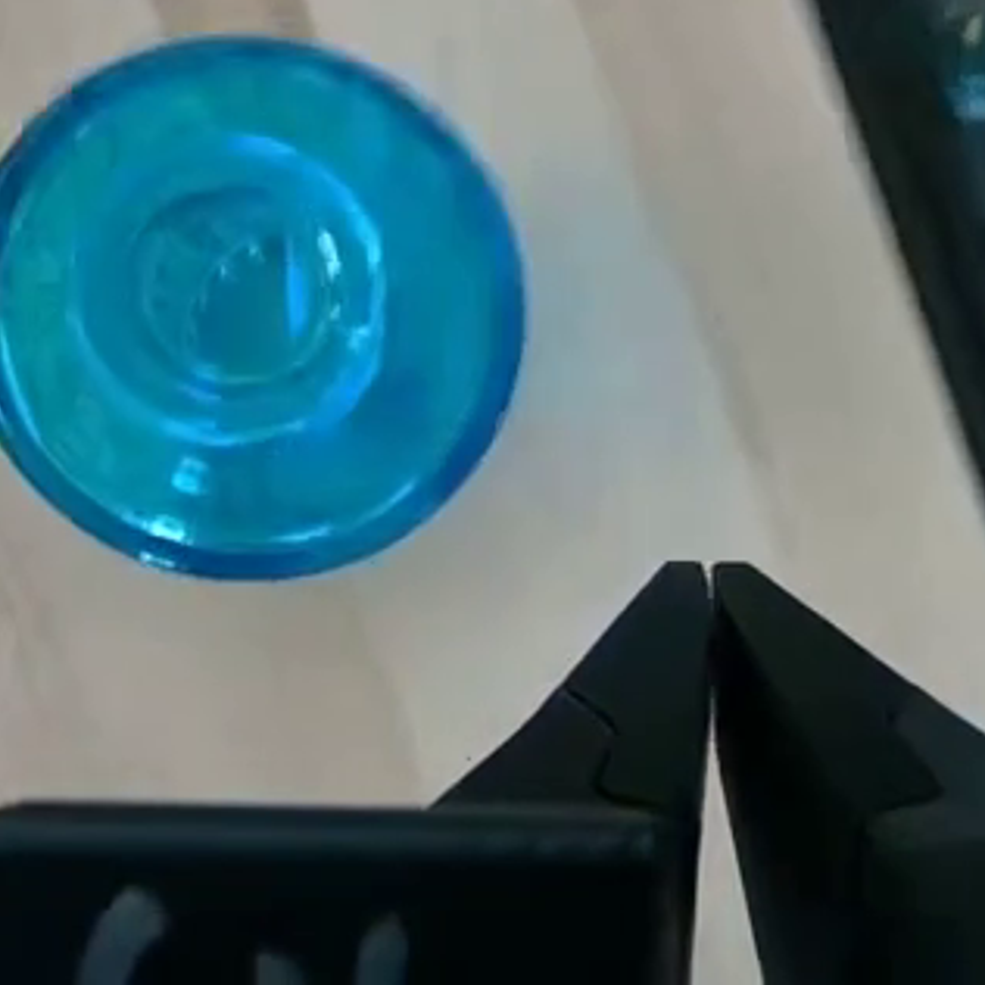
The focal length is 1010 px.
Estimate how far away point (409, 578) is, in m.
0.214
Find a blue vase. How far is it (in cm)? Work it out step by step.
Position in the image: (247, 300)
Edges: (243, 38), (243, 578)
Size in pixels = 578 - 38 = 540 px
Physical size ≈ 7.0 cm
Depth = focal length × physical size / size in pixels = 1010 × 7.0 / 540 = 13.1 cm
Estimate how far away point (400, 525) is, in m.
0.137
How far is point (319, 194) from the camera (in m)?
0.127
